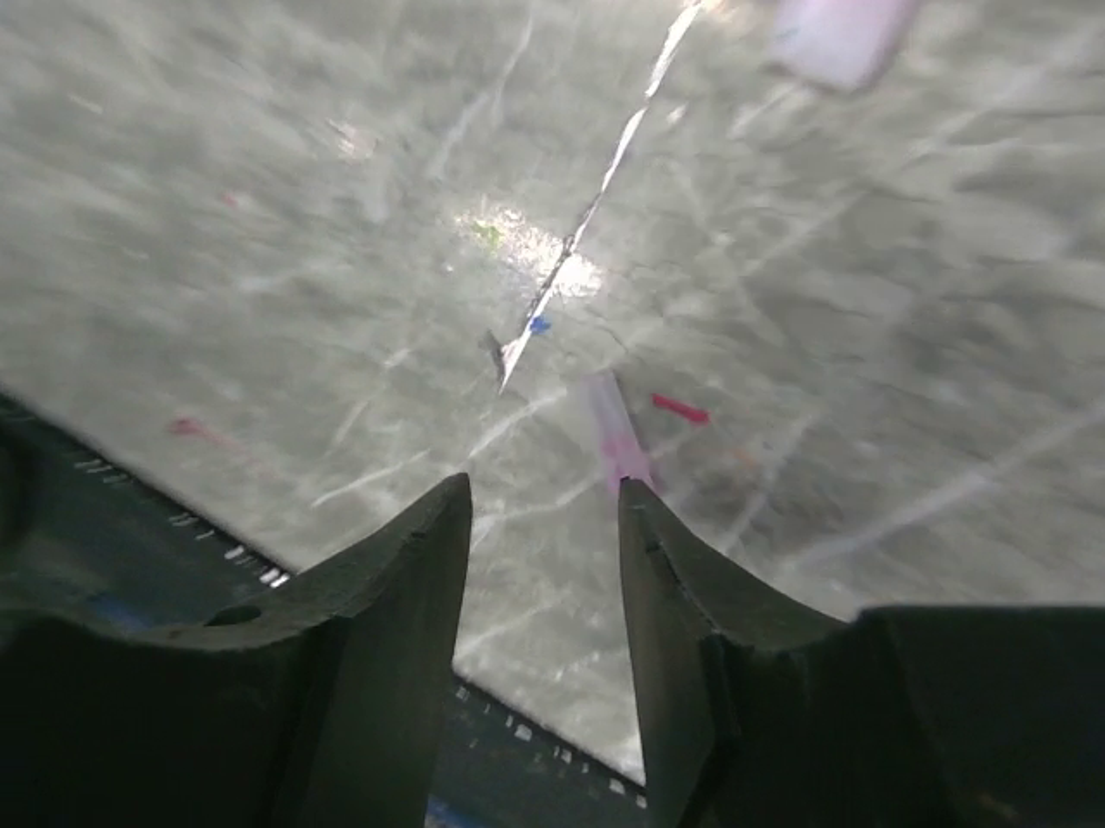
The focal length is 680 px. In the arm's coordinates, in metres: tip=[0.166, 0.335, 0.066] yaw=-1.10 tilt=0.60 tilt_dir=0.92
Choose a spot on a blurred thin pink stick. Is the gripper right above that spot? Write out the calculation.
Blurred thin pink stick: pixel (613, 440)
Where the gripper would land: (597, 419)
Offset right in the picture ≈ 0.005 m
Offset up in the picture ≈ -0.006 m
Picture right, in the arm's axes = (cos(yaw), sin(yaw)) = (cos(-1.10), sin(-1.10)) = (0.454, -0.891)
Picture up, in the arm's axes = (-sin(yaw), cos(yaw)) = (0.891, 0.454)
Move = offset right * picture right + offset up * picture up = 0.005 * (0.454, -0.891) + (-0.006) * (0.891, 0.454) = (-0.003, -0.007) m
Goal = tip + move = (0.166, 0.335) + (-0.003, -0.007) = (0.163, 0.328) m
Length of the move = sqrt((-0.003)^2 + (-0.007)^2) = 0.008 m
Lined up (within 0.02 m)? 0.008 < 0.02, so yes
